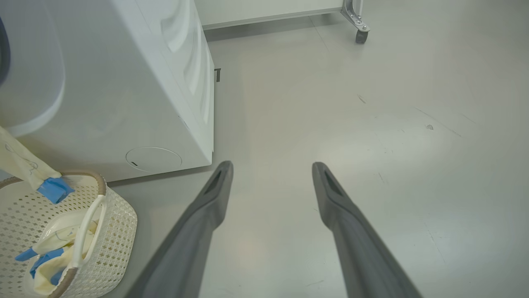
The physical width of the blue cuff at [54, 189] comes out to 4 cm.
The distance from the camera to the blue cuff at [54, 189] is 33 cm.
